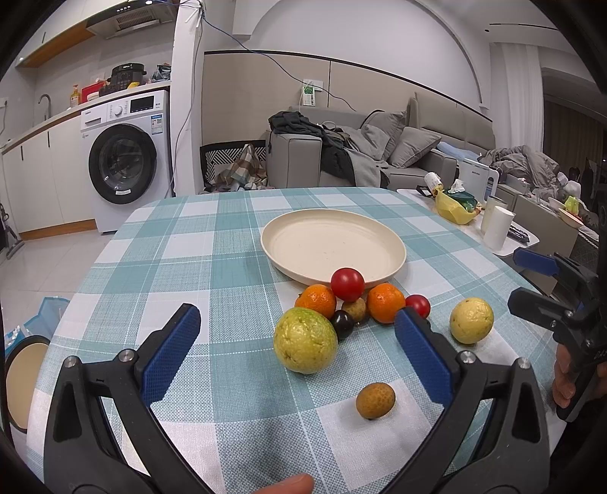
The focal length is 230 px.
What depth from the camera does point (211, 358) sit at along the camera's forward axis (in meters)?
0.197

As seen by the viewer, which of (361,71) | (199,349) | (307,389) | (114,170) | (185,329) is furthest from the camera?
(361,71)

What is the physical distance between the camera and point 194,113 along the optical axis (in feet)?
4.753

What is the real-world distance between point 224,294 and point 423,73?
341.2 centimetres

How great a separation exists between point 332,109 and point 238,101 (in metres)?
0.959

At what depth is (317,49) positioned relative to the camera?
1863 millimetres

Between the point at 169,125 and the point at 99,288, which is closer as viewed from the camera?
the point at 99,288

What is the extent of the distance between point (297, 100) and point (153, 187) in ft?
5.530

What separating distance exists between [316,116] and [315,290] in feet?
7.243

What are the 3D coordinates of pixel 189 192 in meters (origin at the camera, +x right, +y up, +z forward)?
(-0.795, 0.347, 1.577)

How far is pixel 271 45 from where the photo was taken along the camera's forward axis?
1753mm

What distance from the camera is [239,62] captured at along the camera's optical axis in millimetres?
1794

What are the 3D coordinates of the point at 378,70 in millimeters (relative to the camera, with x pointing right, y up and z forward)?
(956, 1976, 2094)

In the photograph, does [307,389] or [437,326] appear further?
[437,326]

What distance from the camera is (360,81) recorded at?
2152mm

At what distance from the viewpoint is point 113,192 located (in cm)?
121.8

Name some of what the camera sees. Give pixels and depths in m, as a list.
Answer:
- empty cream plate [333,247]: 0.382 m
- small brown fruit [375,394]: 0.144 m
- checked tablecloth [197,266]: 0.329 m
- sofa [294,161]: 1.423 m

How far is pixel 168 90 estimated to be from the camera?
1123mm
